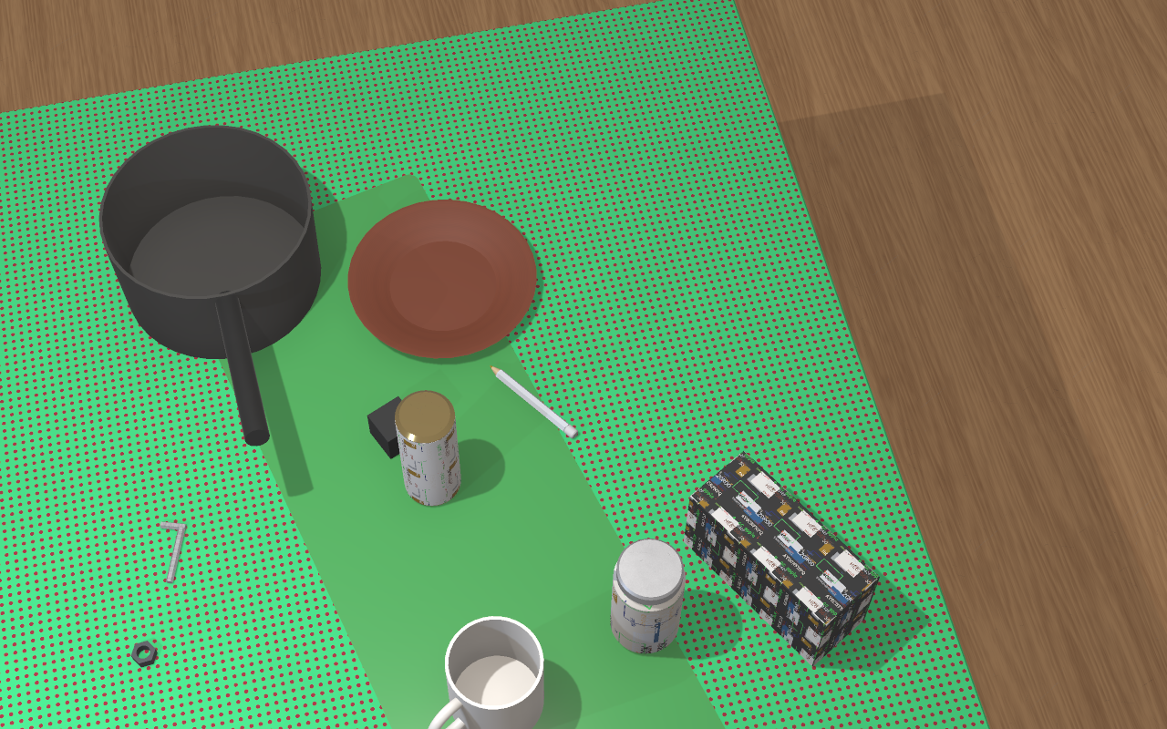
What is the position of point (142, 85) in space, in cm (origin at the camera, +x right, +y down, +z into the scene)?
(-71.9, -45.6, 311.3)

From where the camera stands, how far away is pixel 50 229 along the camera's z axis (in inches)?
76.00

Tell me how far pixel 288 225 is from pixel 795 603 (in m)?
0.659

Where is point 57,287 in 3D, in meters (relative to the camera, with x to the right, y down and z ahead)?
(-0.522, -0.077, 1.896)

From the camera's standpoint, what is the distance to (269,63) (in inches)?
123.60

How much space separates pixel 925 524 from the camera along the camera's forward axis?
273.5cm

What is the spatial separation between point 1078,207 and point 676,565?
1619 millimetres

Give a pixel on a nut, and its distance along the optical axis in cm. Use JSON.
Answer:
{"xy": [141, 648], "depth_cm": 170.0}

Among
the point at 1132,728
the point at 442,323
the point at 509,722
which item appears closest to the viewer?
the point at 509,722

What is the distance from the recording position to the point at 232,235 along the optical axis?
192.4 centimetres

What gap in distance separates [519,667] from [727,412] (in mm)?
327

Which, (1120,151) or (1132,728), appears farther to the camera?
(1120,151)

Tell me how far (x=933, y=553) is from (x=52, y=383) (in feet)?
4.451

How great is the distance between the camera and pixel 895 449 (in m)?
2.795

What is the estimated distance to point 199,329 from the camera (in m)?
1.805

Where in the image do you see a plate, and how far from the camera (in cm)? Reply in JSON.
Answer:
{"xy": [442, 279], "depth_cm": 190.1}

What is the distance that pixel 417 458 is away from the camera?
169.5cm

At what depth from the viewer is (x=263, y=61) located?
10.306 feet
